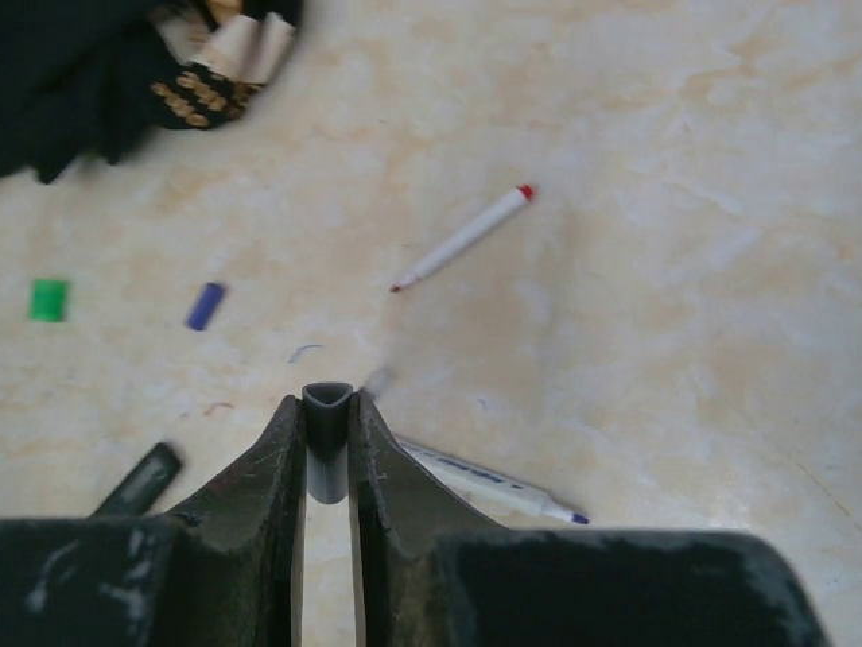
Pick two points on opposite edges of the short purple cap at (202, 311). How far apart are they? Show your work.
Actual span ≈ 3.5 cm
Endpoints: (192, 330), (219, 281)
Apparent span = √((219 - 192)² + (330 - 281)²) = 56 px
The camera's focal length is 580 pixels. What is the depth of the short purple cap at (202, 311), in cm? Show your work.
Depth = focal length · actual span / apparent span = 580 · 3.5 / 56 = 36.2 cm
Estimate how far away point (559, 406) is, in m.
0.278
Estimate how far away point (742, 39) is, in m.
0.269
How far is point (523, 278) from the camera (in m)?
0.294
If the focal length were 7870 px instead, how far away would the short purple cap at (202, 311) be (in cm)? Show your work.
Depth = focal length · actual span / apparent span = 7870 · 3.5 / 56 = 491.9 cm
